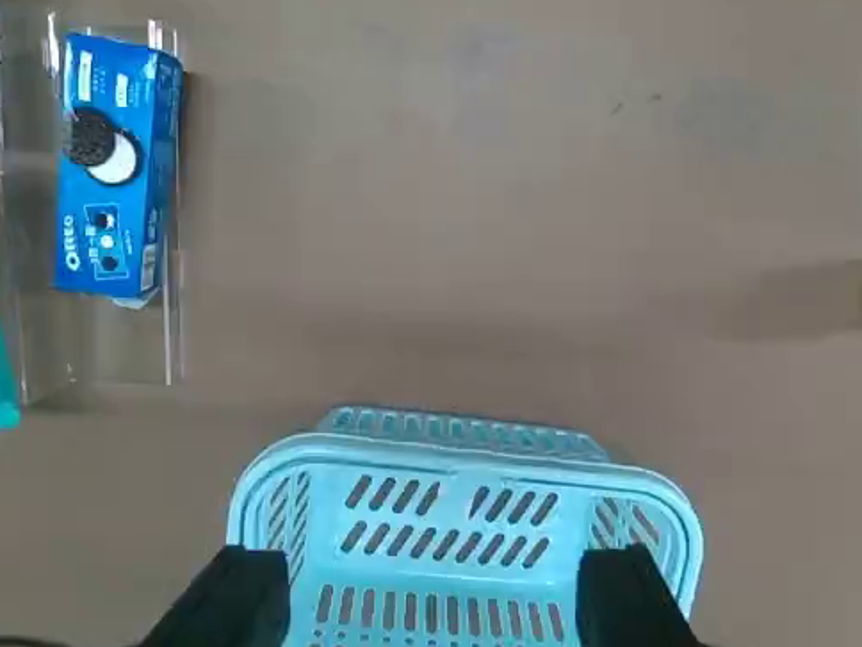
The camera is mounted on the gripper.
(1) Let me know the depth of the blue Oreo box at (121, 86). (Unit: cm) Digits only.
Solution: 46.5
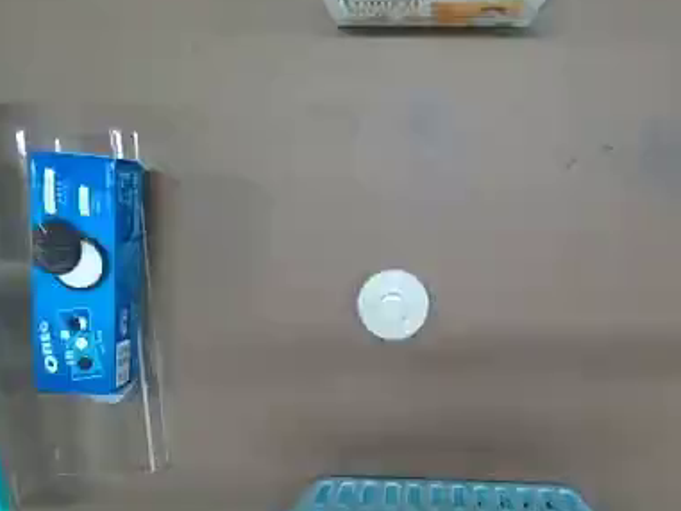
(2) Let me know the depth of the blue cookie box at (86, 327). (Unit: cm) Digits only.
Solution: 50.7
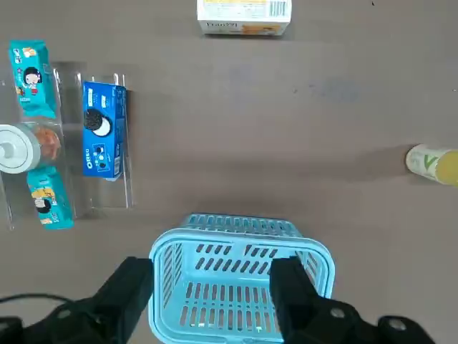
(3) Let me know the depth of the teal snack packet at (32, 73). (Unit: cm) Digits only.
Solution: 45.2
